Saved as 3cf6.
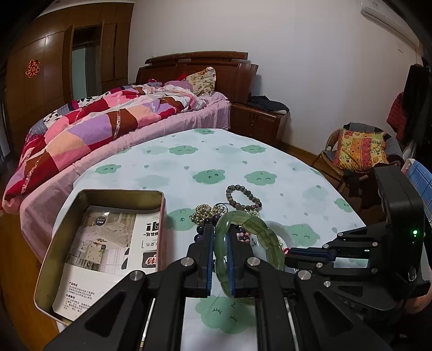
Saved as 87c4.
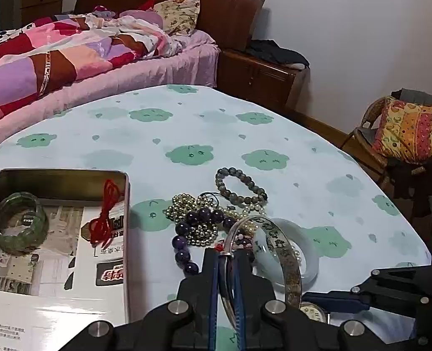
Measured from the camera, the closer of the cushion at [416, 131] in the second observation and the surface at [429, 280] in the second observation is the surface at [429, 280] in the second observation.
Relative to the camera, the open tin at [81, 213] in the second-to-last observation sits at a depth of 0.198 meters.
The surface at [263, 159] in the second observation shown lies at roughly 0.367 meters from the camera.
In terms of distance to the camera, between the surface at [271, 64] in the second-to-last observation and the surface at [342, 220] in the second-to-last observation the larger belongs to the surface at [271, 64] in the second-to-last observation.
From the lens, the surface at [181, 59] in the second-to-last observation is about 1.775 meters away.
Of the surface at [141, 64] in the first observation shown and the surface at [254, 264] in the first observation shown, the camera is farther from the surface at [141, 64] in the first observation shown.
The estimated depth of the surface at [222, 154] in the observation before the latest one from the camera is 0.400 meters.
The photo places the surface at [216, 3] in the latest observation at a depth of 1.547 meters.
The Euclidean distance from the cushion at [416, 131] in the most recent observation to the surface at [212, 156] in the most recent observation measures 1.045 meters.
